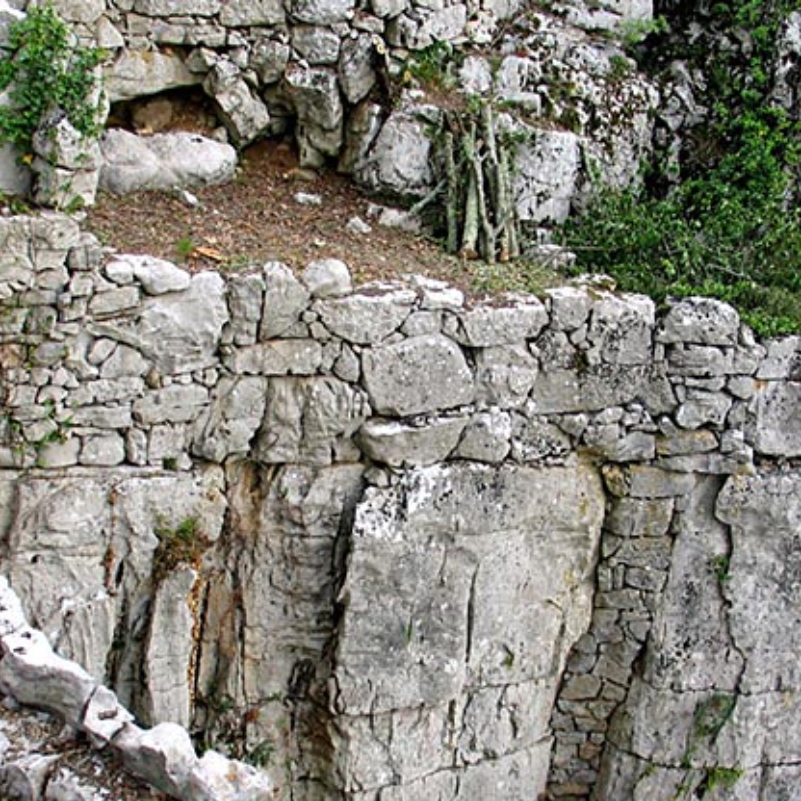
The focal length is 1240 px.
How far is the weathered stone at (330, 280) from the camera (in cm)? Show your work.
Edge pixels: (301, 278), (351, 278)
Actual size ≈ 36.8 cm
Size in pixels = 351 - 301 = 50 px
Distance = focal length × actual size / size in pixels = 1240 × 36.8 / 50 = 912.6 cm
